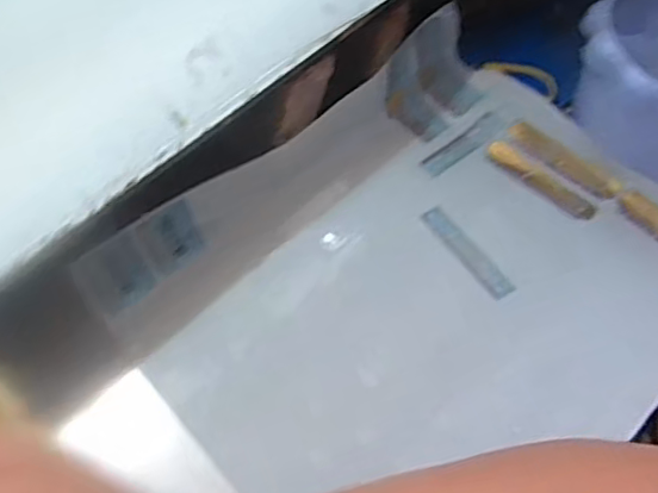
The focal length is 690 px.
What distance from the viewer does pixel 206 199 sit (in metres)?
0.506

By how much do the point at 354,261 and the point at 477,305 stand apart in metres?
0.091

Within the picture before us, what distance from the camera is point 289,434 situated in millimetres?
465

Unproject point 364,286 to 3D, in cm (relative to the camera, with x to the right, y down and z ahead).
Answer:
(2.2, 2.7, 51.2)

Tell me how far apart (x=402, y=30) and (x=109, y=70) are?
235 millimetres

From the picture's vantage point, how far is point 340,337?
1.617 feet

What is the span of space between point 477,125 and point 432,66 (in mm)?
65

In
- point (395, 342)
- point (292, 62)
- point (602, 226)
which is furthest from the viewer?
point (602, 226)

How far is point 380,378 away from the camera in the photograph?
1.589ft

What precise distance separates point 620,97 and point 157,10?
1.162 feet

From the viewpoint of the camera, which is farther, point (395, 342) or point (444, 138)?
point (444, 138)

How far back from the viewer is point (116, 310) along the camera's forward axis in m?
0.470

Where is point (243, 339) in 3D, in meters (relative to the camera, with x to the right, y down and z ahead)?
(-0.062, 0.065, 0.487)

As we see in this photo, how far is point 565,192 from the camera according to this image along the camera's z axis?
58.2cm

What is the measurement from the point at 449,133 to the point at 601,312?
0.176 m

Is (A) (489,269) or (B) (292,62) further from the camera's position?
(A) (489,269)

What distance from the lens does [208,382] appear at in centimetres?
47.4

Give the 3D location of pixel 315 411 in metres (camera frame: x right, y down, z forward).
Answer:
(-0.013, 0.108, 0.471)

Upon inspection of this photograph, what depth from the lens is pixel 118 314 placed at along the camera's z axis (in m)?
0.471

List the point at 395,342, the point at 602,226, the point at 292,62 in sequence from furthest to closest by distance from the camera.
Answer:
the point at 602,226, the point at 395,342, the point at 292,62

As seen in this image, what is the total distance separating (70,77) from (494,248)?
0.332m

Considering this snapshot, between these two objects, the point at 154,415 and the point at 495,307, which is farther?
the point at 495,307

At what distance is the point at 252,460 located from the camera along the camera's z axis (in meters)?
0.456
